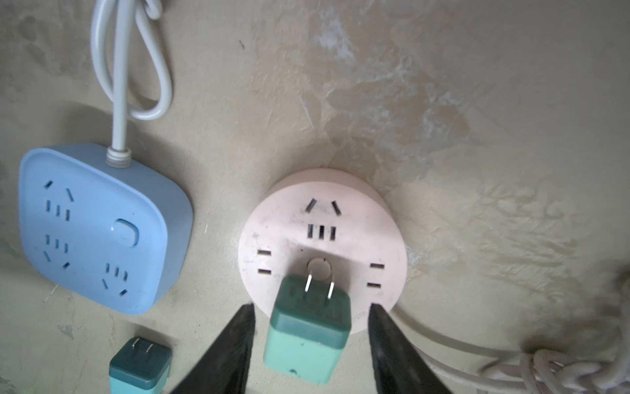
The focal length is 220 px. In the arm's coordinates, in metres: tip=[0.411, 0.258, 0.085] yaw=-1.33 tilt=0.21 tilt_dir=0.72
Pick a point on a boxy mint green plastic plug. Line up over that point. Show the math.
Boxy mint green plastic plug: pixel (311, 322)
Spot straight below the gripper: (319, 269)
Error right in the image ≈ -0.001 m
Error up in the image ≈ -0.014 m
Image right, in the arm's axes = (cos(yaw), sin(yaw)) = (cos(-1.33), sin(-1.33)) = (0.238, -0.971)
Image up, in the arm's axes = (-sin(yaw), cos(yaw)) = (0.971, 0.238)
Move = error right × image right + error up × image up = -0.001 × (0.238, -0.971) + (-0.014) × (0.971, 0.238) = (-0.014, -0.002) m
New position = tip + move = (0.411, 0.258) + (-0.014, -0.002) = (0.397, 0.256) m
Length of the move = √((-0.014)² + (-0.002)²) = 0.014 m
Lined up before the move (within 0.02 m)? 0.014 < 0.02, so yes
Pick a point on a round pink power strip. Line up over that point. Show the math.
Round pink power strip: pixel (322, 215)
Spot straight below the gripper: (319, 269)
Error right in the image ≈ 0.002 m
Error up in the image ≈ 0.032 m
Image right, in the arm's axes = (cos(yaw), sin(yaw)) = (cos(-1.33), sin(-1.33)) = (0.238, -0.971)
Image up, in the arm's axes = (-sin(yaw), cos(yaw)) = (0.971, 0.238)
Move = error right × image right + error up × image up = 0.002 × (0.238, -0.971) + 0.032 × (0.971, 0.238) = (0.032, 0.006) m
New position = tip + move = (0.411, 0.258) + (0.032, 0.006) = (0.443, 0.264) m
Length of the move = √(0.032² + 0.006²) = 0.033 m
Lined up before the move (within 0.02 m)? 0.033 ≥ 0.02, so no
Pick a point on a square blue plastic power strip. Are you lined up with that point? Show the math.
Square blue plastic power strip: pixel (106, 220)
Spot straight below the gripper: (319, 269)
Error right in the image ≈ -0.131 m
Error up in the image ≈ 0.023 m
Image right, in the arm's axes = (cos(yaw), sin(yaw)) = (cos(-1.33), sin(-1.33)) = (0.238, -0.971)
Image up, in the arm's axes = (-sin(yaw), cos(yaw)) = (0.971, 0.238)
Move = error right × image right + error up × image up = -0.131 × (0.238, -0.971) + 0.023 × (0.971, 0.238) = (-0.009, 0.133) m
New position = tip + move = (0.411, 0.258) + (-0.009, 0.133) = (0.402, 0.391) m
Length of the move = √((-0.009)² + 0.133²) = 0.133 m
Lined up (within 0.02 m)? 0.133 ≥ 0.02, so no
